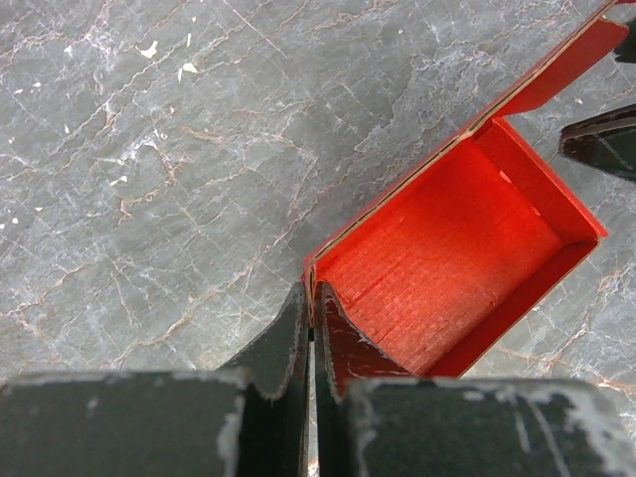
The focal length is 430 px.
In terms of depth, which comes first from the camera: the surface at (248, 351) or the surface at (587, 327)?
The surface at (248, 351)

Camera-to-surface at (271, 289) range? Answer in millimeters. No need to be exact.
Roughly 223 mm

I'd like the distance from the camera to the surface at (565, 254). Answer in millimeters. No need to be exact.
Roughly 219 mm

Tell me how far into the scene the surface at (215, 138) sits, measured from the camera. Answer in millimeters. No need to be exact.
Roughly 235 mm

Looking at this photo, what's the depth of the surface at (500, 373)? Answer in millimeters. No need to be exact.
Roughly 219 mm

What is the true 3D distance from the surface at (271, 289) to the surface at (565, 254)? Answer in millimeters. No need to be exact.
Roughly 152 mm

